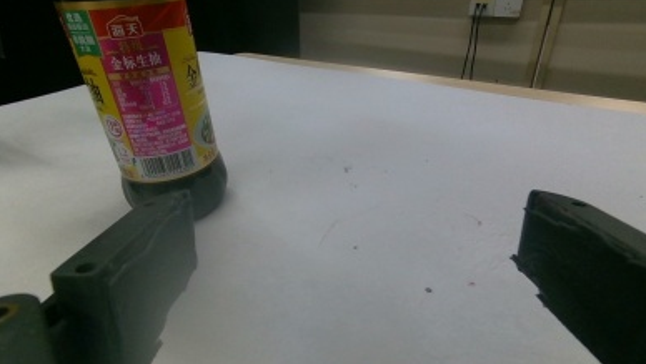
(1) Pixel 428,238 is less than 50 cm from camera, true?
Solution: yes
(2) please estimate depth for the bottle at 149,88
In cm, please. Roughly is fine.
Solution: 19 cm
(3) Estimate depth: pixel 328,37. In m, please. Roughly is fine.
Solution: 1.68 m
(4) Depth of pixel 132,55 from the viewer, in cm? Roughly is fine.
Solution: 18 cm
